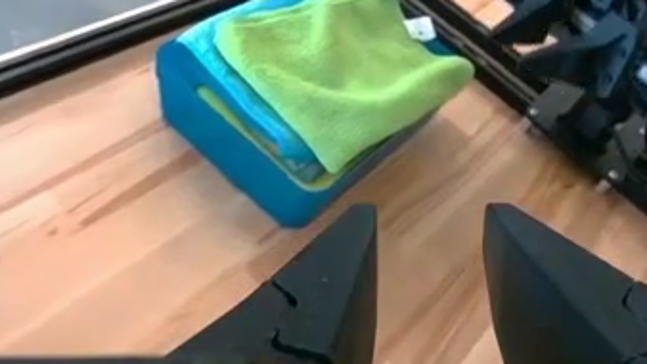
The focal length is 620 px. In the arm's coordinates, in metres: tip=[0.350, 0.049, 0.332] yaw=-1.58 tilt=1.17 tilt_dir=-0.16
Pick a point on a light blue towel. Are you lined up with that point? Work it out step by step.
Light blue towel: at (240, 98)
Where the gripper would land if lowered vertically: below the image
Offset right in the image ~ -0.037 m
Offset up in the image ~ 0.298 m
Image right, in the arm's axes = (cos(yaw), sin(yaw)) = (cos(-1.58), sin(-1.58)) = (-0.009, -1.000)
Image up, in the arm's axes = (-sin(yaw), cos(yaw)) = (1.000, -0.009)
Move = offset right * image right + offset up * image up = -0.037 * (-0.009, -1.000) + 0.298 * (1.000, -0.009) = (0.298, 0.034) m
Target = tip + move = (0.350, 0.049) + (0.298, 0.034) = (0.648, 0.083) m
Length of the move = sqrt(0.298**2 + 0.034**2) = 0.300 m
Lined up (within 0.02 m)? 0.300 >= 0.02, so no
